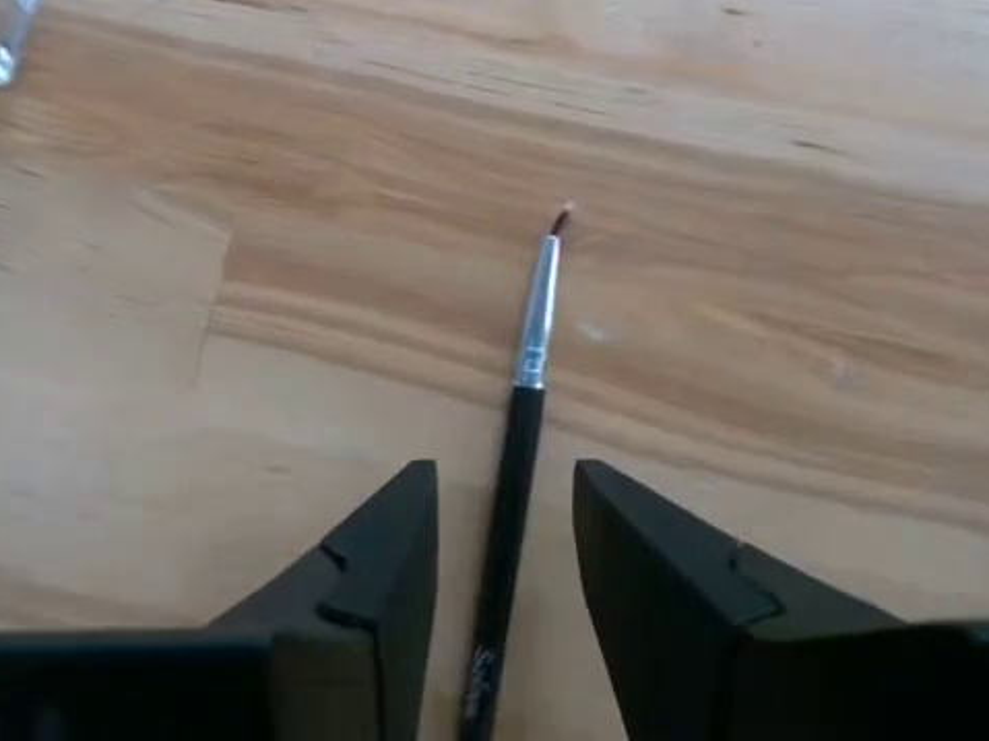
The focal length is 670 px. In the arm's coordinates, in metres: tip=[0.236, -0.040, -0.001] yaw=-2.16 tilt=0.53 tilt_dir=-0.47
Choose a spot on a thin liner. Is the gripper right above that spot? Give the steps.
Thin liner: at (517, 430)
Spot straight below the gripper: (515, 484)
Gap right in the picture ≈ 0.001 m
Gap up in the picture ≈ 0.010 m
Picture right, in the arm's axes = (cos(yaw), sin(yaw)) = (cos(-2.16), sin(-2.16)) = (-0.556, -0.831)
Picture up, in the arm's axes = (-sin(yaw), cos(yaw)) = (0.831, -0.556)
Move = gap right * picture right + gap up * picture up = 0.001 * (-0.556, -0.831) + 0.010 * (0.831, -0.556) = (0.008, -0.006) m
Target = tip + move = (0.236, -0.040) + (0.008, -0.006) = (0.244, -0.046) m
Length of the move = sqrt(0.008^2 + (-0.006)^2) = 0.010 m
Lined up (within 0.02 m)? 0.010 < 0.02, so yes
